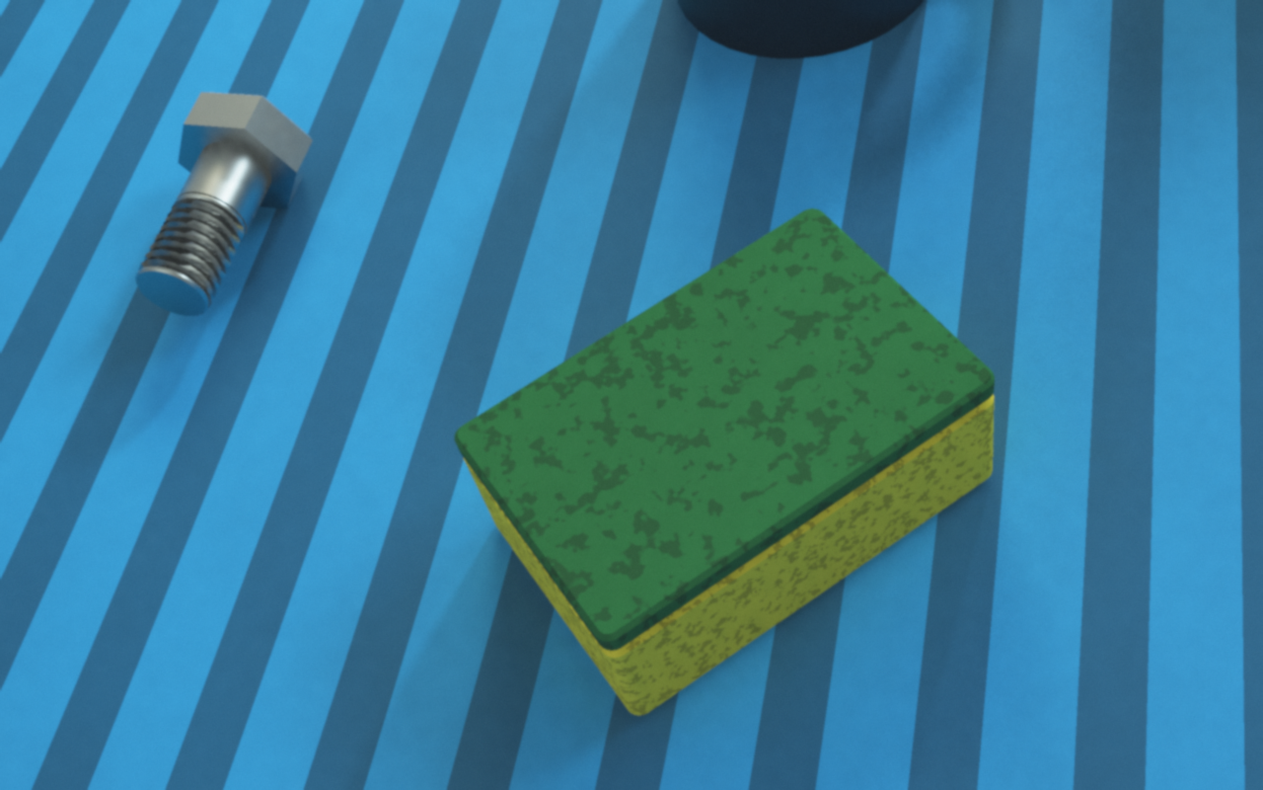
In this picture, how far from the camera is the bolt at (221, 195) in millimetres?
400 mm

Distance, the sponge at (731, 454) to the spot at (978, 359) in millimetres?
53 mm

how far is the spot at (187, 733) from the bolt at (221, 195) in real life
Use millimetres.
138 mm

How much farther than the spot at (765, 409) is the spot at (593, 294) from the camera in millimetres?
74 mm

Camera-to-spot at (1064, 450) range in millimetres?
341 mm

What's the camera's distance to the sponge at (731, 454) in millimetres?
311 mm

Guess how far the spot at (710, 418) is from the lens. Use millimetres.
317 mm

Determine the distance from the spot at (710, 418) to the spot at (593, 294). Use millimetres.
83 mm

